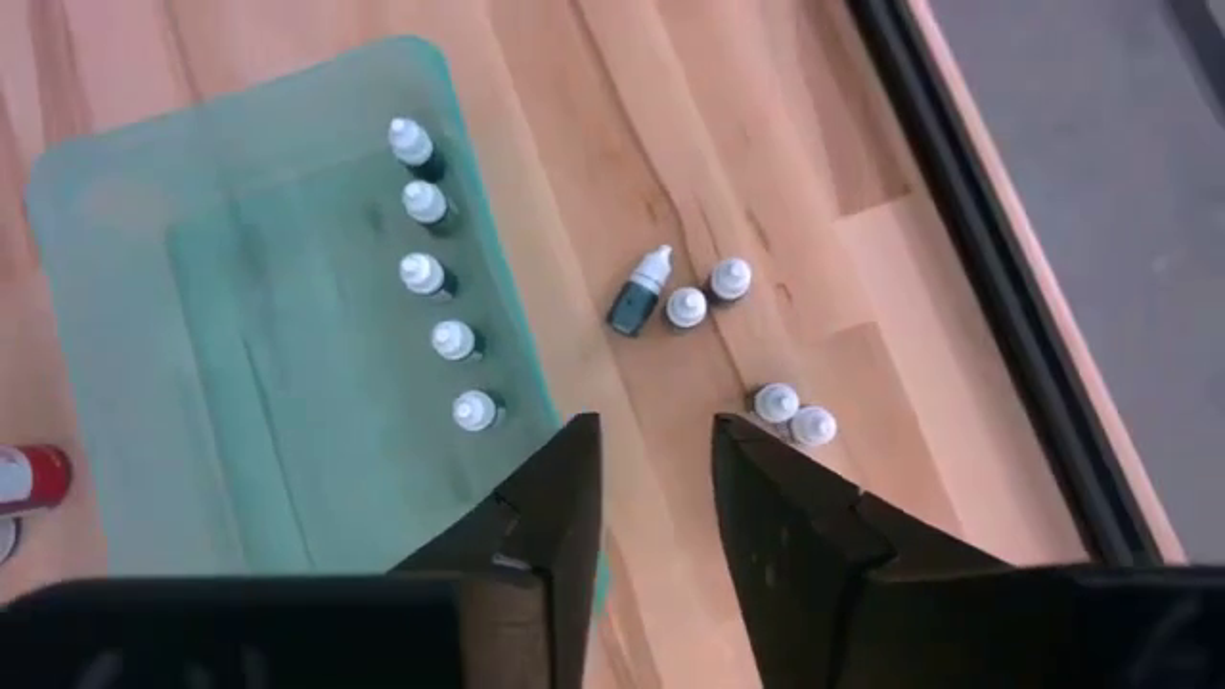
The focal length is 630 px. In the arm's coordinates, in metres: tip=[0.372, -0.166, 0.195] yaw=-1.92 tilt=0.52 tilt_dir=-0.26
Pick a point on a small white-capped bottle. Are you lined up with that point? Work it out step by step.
Small white-capped bottle: at (427, 278)
Where the gripper would land: (653, 442)
Offset right in the picture ≈ -0.101 m
Offset up in the picture ≈ 0.073 m
Picture right, in the arm's axes = (cos(yaw), sin(yaw)) = (cos(-1.92), sin(-1.92)) = (-0.342, -0.940)
Picture up, in the arm's axes = (-sin(yaw), cos(yaw)) = (0.940, -0.342)
Move = offset right · picture right + offset up · picture up = -0.101 · (-0.342, -0.940) + 0.073 · (0.940, -0.342) = (0.103, 0.070) m
Goal = tip + move = (0.372, -0.166) + (0.103, 0.070) = (0.475, -0.096) m
Distance to move = √(0.103² + 0.070²) = 0.125 m
Lined up (within 0.02 m)? 0.125 ≥ 0.02, so no
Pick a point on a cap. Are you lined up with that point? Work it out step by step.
Cap: at (410, 142)
Where the gripper would land: (653, 442)
Offset right in the picture ≈ -0.111 m
Offset up in the picture ≈ 0.137 m
Picture right, in the arm's axes = (cos(yaw), sin(yaw)) = (cos(-1.92), sin(-1.92)) = (-0.342, -0.940)
Picture up, in the arm's axes = (-sin(yaw), cos(yaw)) = (0.940, -0.342)
Move = offset right · picture right + offset up · picture up = -0.111 · (-0.342, -0.940) + 0.137 · (0.940, -0.342) = (0.167, 0.057) m
Goal = tip + move = (0.372, -0.166) + (0.167, 0.057) = (0.539, -0.109) m
Distance to move = √(0.167² + 0.057²) = 0.176 m
Lined up (within 0.02 m)? 0.176 ≥ 0.02, so no
